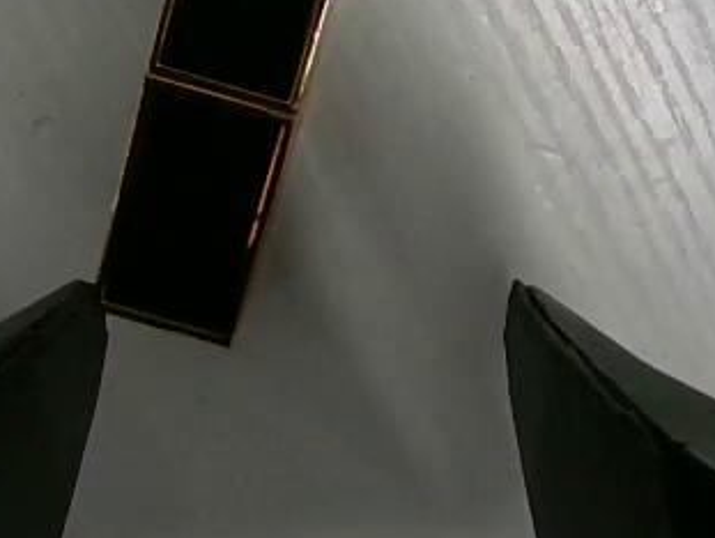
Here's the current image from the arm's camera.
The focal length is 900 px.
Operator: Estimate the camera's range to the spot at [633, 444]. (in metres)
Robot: Looks like 0.089 metres.
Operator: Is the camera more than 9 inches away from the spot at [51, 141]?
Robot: no
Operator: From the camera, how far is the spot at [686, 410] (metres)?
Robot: The spot at [686, 410] sits about 0.095 metres away.
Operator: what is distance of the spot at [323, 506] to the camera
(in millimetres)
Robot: I'd estimate 168 millimetres.
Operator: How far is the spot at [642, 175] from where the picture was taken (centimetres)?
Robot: The spot at [642, 175] sits about 14.9 centimetres away.
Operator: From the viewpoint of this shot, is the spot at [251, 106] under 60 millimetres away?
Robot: no
